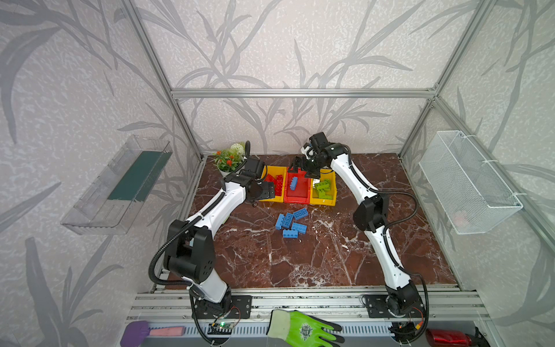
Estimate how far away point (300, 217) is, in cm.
96.7
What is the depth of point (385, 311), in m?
0.74
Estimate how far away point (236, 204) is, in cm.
59.1
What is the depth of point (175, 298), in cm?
78.2
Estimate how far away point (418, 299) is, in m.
0.76
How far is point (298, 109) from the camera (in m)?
1.05
